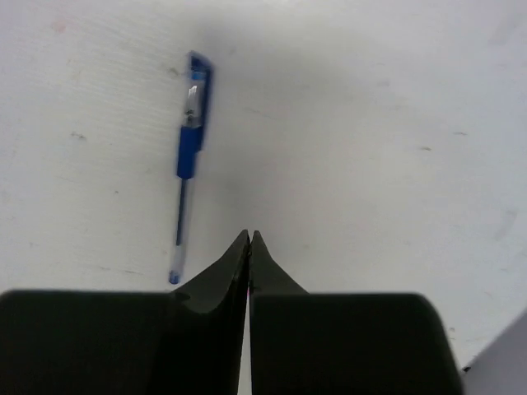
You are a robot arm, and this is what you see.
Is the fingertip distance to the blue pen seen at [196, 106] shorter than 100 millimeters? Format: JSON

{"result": true}

